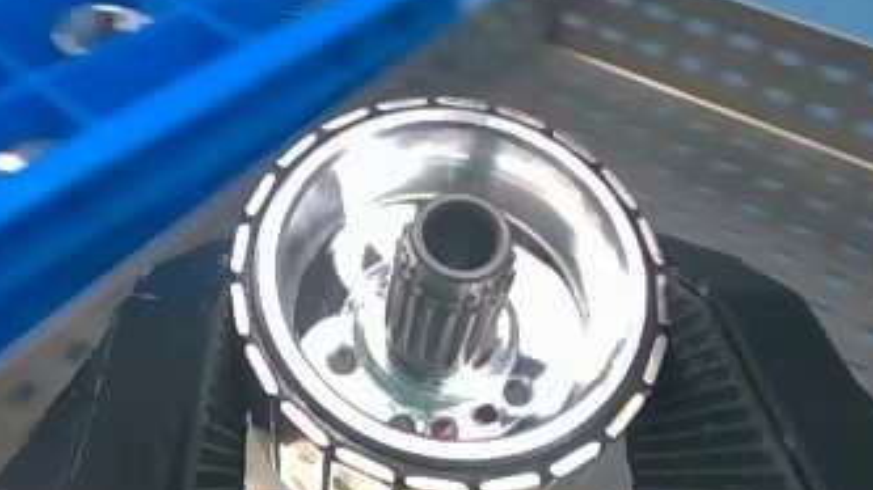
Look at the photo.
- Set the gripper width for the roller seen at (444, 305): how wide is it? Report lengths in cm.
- About 3.8 centimetres across.
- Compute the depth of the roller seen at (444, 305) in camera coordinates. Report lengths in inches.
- It's about 3.1 inches away.
